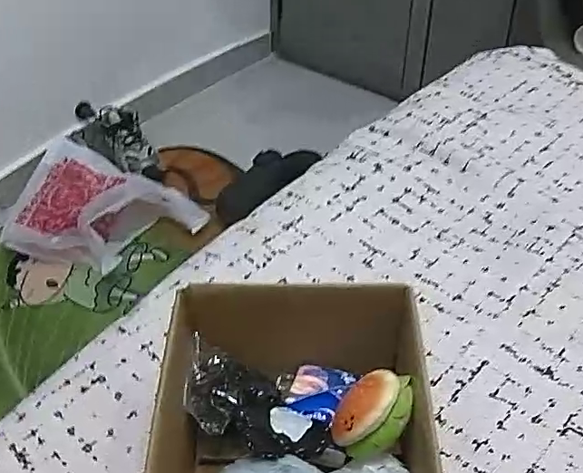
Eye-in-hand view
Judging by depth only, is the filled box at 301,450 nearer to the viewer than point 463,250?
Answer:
yes
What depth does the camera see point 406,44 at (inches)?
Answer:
64.9 inches
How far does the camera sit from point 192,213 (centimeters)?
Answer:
129.5 centimeters
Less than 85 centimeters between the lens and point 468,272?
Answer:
yes
